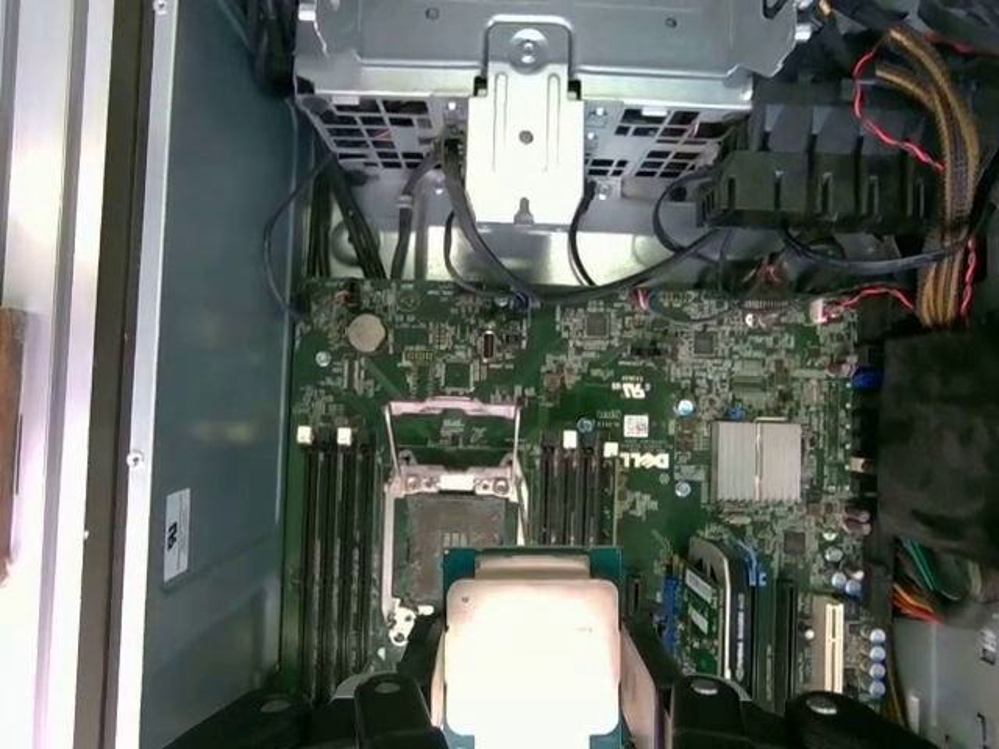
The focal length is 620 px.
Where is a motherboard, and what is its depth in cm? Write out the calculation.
Position in the image: (462, 420)
Endpoints: (287, 488), (847, 501)
Apparent size = √((847 − 287)² + (501 − 488)²) = 560 px
Actual size ≈ 30.1 cm
Distance from the camera = focal length × actual size / apparent size = 620 × 30.1 / 560 = 33.3 cm
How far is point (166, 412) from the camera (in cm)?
20.6
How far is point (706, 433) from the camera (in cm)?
33.3
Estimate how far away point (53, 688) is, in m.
0.346
